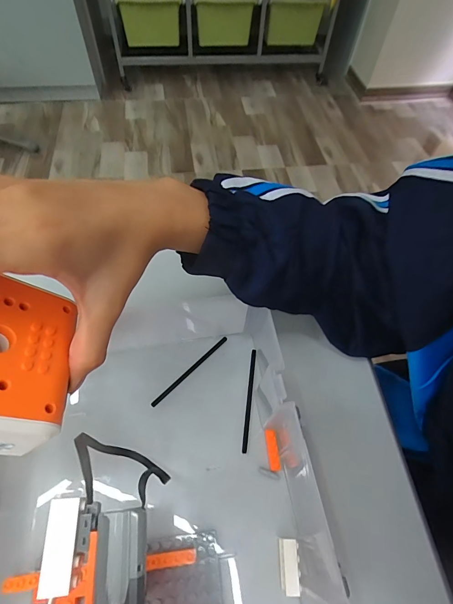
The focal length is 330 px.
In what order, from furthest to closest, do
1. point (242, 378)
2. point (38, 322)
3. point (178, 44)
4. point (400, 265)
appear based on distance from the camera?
1. point (178, 44)
2. point (242, 378)
3. point (400, 265)
4. point (38, 322)

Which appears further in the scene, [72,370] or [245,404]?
[245,404]

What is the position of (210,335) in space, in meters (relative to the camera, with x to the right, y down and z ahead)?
(-0.016, 0.035, 0.340)

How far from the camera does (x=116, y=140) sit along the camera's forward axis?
1.537 m

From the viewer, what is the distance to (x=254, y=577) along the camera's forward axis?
238 mm

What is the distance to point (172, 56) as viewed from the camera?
5.883 ft

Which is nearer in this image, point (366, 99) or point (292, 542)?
point (292, 542)

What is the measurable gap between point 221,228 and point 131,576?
202 millimetres

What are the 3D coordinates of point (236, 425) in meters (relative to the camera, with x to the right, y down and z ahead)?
(0.009, 0.112, 0.302)

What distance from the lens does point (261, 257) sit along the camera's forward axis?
0.251 meters

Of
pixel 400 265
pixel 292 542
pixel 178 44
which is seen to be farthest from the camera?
pixel 178 44

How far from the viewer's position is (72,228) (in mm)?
168

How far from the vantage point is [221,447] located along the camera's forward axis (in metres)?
0.291

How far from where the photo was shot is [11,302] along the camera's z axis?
191mm

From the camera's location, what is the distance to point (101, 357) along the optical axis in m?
0.205

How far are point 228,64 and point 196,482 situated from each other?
81.81 inches

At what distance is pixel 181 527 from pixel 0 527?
137 mm

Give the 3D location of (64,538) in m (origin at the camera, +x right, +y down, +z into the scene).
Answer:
(-0.082, 0.119, 0.168)

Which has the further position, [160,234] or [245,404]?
[245,404]

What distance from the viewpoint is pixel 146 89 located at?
1722 mm

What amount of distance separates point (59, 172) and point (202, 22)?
3.353 ft

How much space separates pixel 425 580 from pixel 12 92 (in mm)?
2207

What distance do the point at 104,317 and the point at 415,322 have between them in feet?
0.859
